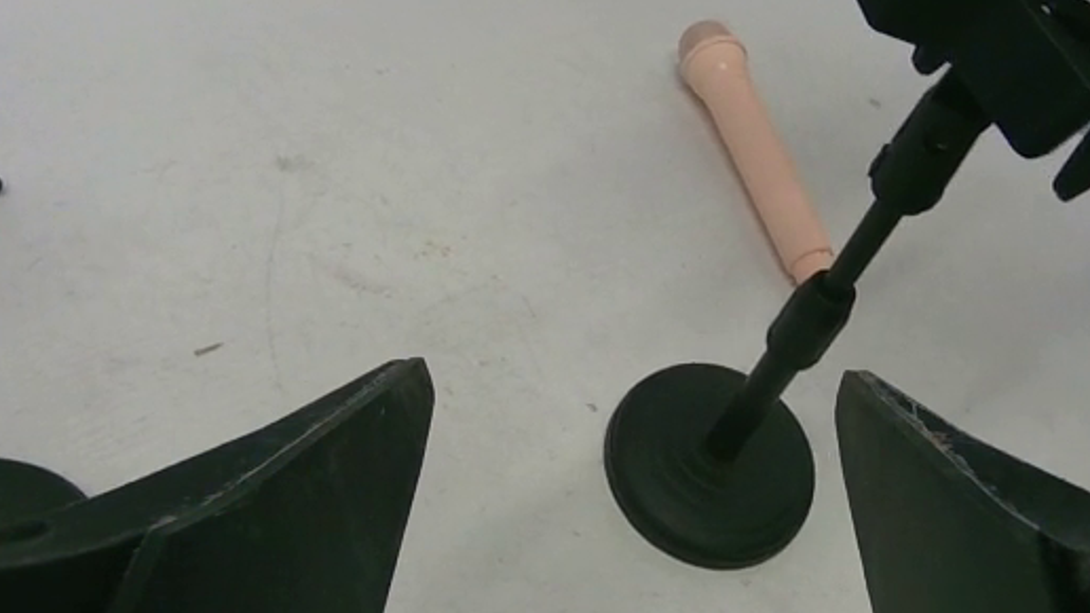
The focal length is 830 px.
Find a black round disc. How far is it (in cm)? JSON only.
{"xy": [715, 512], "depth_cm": 39.6}
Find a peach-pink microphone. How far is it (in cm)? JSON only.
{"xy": [715, 68], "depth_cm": 58.6}
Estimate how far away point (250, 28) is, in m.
0.528
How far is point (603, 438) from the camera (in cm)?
41.9
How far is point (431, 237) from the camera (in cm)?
46.6
